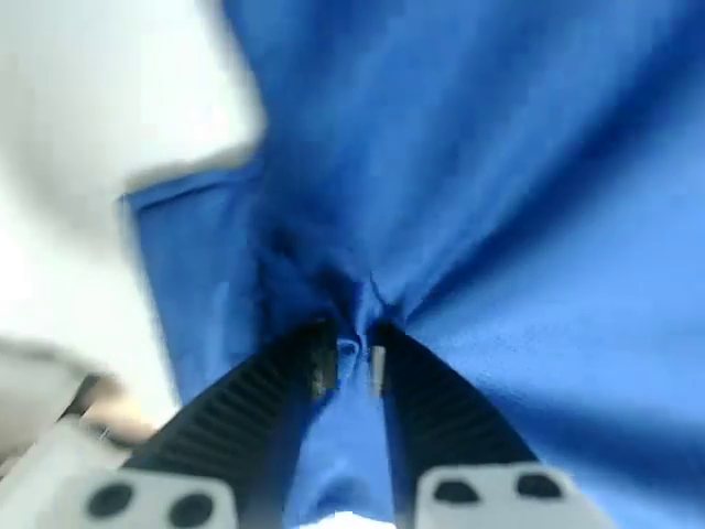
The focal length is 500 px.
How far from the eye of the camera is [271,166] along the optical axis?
109mm

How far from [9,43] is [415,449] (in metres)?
0.114

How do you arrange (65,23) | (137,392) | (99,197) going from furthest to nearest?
(137,392) > (99,197) > (65,23)

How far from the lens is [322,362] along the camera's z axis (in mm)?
123

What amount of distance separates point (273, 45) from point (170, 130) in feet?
0.098

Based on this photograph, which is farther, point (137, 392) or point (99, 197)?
point (137, 392)

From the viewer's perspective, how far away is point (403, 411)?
0.097m

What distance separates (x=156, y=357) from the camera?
143 millimetres

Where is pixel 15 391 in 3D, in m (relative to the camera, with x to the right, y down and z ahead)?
(-0.101, 0.037, 0.145)

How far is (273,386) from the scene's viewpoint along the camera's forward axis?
104mm

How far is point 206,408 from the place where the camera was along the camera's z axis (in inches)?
3.81

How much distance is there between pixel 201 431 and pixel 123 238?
57mm

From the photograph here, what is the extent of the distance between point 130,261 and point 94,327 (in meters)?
0.030

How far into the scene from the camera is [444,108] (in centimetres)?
10.1

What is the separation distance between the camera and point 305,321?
0.133 metres

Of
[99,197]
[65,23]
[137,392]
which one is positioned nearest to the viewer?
[65,23]

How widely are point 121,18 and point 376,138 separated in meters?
0.054

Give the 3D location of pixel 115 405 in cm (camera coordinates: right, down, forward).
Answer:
(-7.9, 4.5, 16.0)

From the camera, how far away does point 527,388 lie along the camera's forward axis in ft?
0.469

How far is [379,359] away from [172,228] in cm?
5.8

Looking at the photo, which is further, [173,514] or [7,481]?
[7,481]

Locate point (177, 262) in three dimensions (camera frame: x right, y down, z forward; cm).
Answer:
(-4.6, -0.1, 12.4)

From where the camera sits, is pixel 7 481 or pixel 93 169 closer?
pixel 93 169
